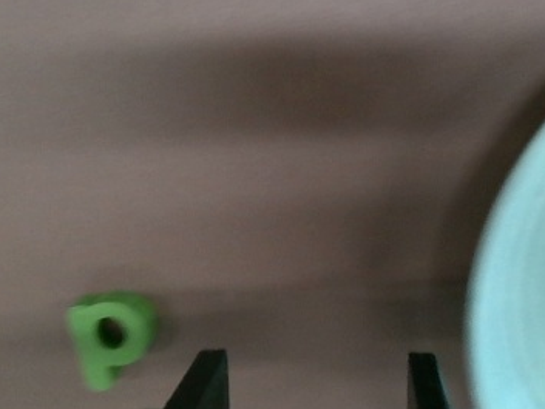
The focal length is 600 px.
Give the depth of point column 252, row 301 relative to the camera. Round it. Its depth is about 20 cm.
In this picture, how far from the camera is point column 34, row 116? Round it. 19 cm or so.
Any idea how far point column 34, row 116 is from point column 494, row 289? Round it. About 15 cm.
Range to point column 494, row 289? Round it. The camera is 17 cm from point column 494, row 289.
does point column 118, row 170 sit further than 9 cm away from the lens yep
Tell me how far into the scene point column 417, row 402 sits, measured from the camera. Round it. The depth is 13 cm.
